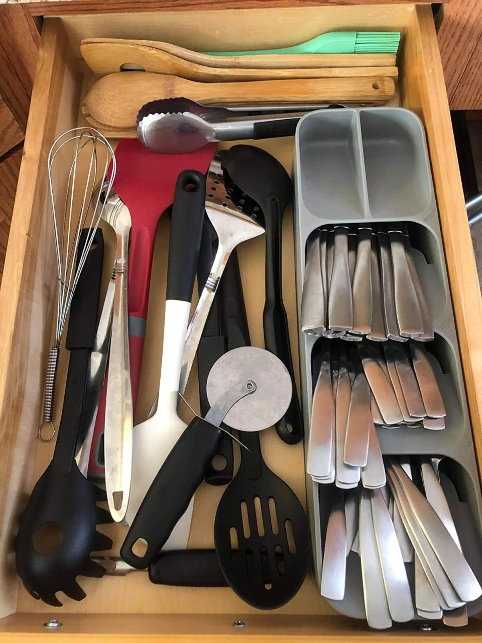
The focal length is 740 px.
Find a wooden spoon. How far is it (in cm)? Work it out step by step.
Pixel: (196, 71)
Edge pixels: (83, 56), (394, 79)
Size in the image = √((394 - 83)² + (79 - 56)²) = 312 px
Physical size ≈ 28.8 cm
Distance = focal length · physical size / size in the image = 740 · 28.8 / 312 = 68.3 cm
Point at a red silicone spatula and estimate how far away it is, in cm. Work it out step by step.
Pixel: (145, 211)
Edge pixels: (101, 475), (158, 154)
Size in the image = √((158 - 101)² + (475 - 154)²) = 326 px
Physical size ≈ 28.6 cm
Distance = focal length · physical size / size in the image = 740 · 28.6 / 326 = 64.9 cm
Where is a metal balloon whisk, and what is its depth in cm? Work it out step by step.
Pixel: (69, 222)
Edge pixels: (43, 441), (87, 127)
Size in the image = √((87 - 43)² + (441 - 127)²) = 317 px
Physical size ≈ 28.6 cm
Distance = focal length · physical size / size in the image = 740 · 28.6 / 317 = 66.8 cm
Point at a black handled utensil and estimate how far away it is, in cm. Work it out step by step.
Pixel: (62, 474)
Edge pixels: (51, 603), (98, 229)
Size in the image = √((98 - 51)² + (603 - 229)²) = 377 px
Physical size ≈ 28.1 cm
Distance = focal length · physical size / size in the image = 740 · 28.1 / 377 = 55.2 cm
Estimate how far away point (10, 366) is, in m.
0.568
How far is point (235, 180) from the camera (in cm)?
65.6
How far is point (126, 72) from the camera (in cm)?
69.9
